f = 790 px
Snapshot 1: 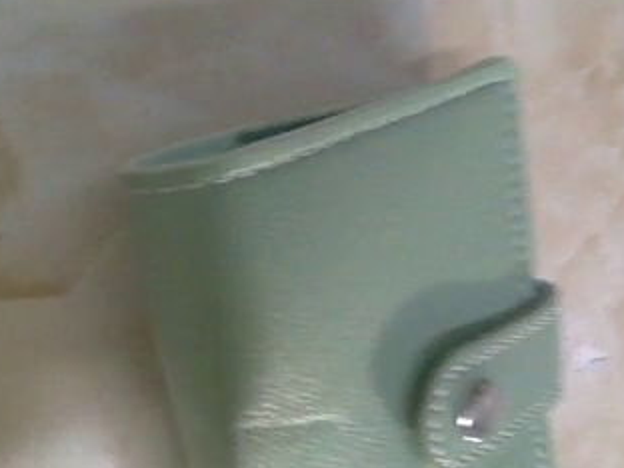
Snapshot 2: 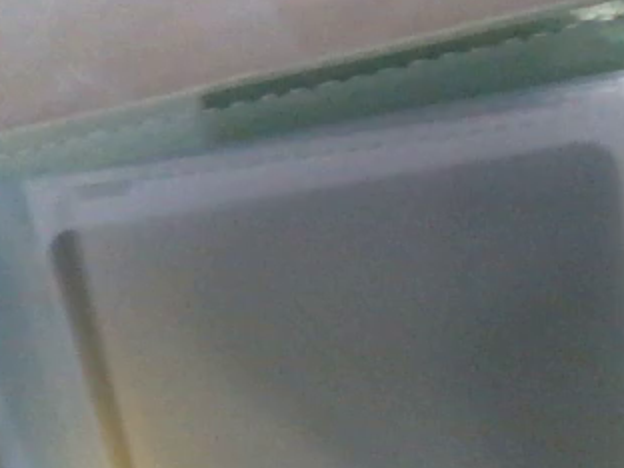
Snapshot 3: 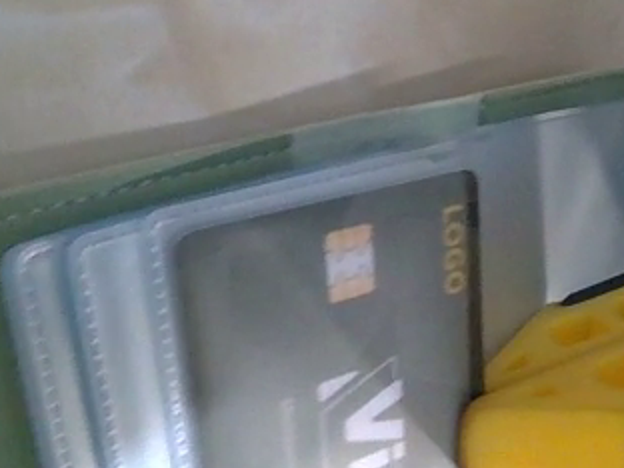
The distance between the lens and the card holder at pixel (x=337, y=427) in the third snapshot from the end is 111mm.
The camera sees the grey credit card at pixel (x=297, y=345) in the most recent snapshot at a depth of 114mm.
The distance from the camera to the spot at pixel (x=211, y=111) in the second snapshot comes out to 86mm.
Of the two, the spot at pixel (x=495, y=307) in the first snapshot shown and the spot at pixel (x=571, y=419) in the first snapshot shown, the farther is the spot at pixel (x=571, y=419) in the first snapshot shown.
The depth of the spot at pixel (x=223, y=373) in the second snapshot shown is 84mm.
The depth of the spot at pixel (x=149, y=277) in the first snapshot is 102mm.
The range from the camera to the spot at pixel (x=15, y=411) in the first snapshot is 104mm.
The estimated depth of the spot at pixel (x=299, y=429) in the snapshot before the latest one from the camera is 85mm.
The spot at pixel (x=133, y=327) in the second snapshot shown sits 84mm from the camera.
